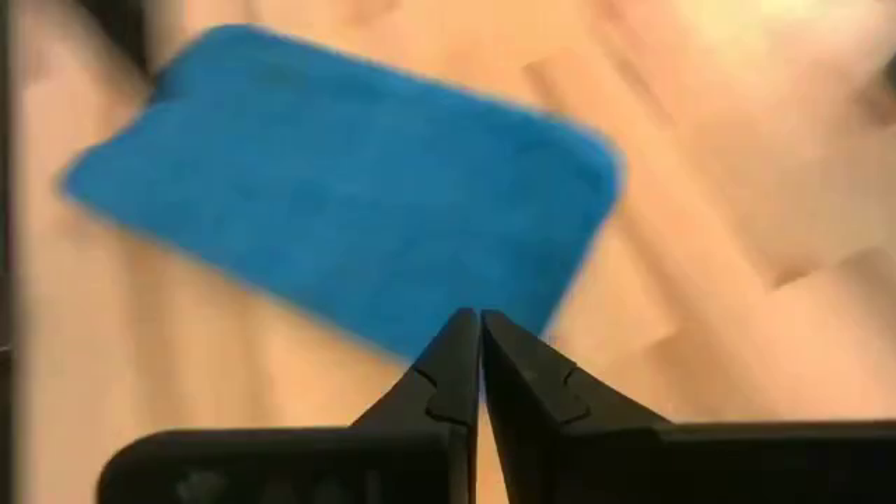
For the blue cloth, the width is 13.9 centimeters.
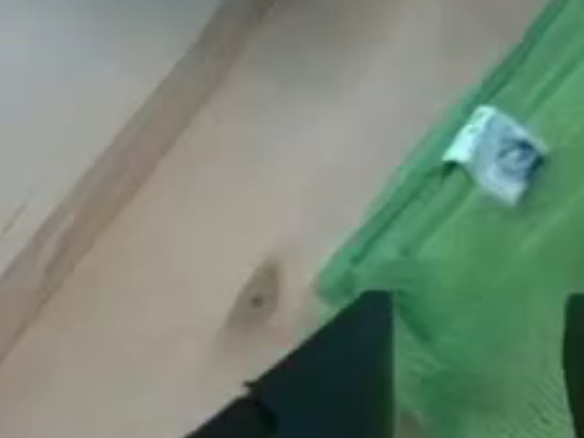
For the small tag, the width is 2.0 centimeters.
